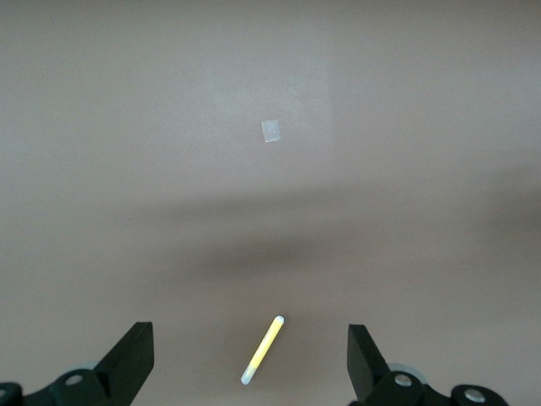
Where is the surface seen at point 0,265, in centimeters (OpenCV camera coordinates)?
(-41.5, 9.7, 50.4)

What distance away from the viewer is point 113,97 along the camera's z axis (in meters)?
0.47

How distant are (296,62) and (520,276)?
506mm

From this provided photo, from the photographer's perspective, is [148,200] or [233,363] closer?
[148,200]

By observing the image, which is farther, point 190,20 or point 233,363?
point 233,363

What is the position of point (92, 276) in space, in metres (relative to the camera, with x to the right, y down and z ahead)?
(-0.279, 0.115, 0.513)

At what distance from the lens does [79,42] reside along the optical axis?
0.45m

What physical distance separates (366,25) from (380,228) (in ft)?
0.98

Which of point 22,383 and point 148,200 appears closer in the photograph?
point 148,200

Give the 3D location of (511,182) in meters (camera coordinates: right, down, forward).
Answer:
(0.381, -0.032, 0.515)

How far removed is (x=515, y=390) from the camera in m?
0.58

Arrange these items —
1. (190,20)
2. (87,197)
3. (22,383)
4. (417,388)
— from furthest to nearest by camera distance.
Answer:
(22,383) → (87,197) → (190,20) → (417,388)

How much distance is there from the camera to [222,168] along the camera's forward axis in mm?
492

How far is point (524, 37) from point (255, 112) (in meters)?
0.41

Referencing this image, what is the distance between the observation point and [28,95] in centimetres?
46.2

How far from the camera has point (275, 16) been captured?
457 millimetres

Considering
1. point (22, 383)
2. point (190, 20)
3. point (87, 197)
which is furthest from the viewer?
point (22, 383)

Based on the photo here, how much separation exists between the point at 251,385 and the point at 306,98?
1.569 feet

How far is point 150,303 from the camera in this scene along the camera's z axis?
525mm

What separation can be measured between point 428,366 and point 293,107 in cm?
49.8

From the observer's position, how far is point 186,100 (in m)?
0.47

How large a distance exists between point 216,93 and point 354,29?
0.21 meters

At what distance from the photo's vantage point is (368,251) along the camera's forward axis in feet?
1.72
